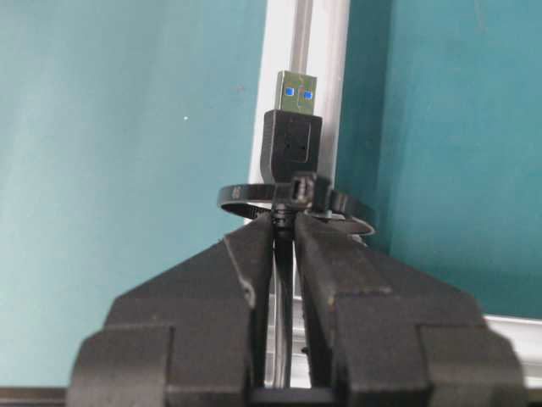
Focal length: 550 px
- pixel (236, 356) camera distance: 7 cm.
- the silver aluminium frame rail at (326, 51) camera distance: 20 cm.
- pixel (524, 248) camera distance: 21 cm.
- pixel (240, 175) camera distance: 22 cm.
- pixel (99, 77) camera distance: 22 cm.
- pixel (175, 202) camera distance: 21 cm.
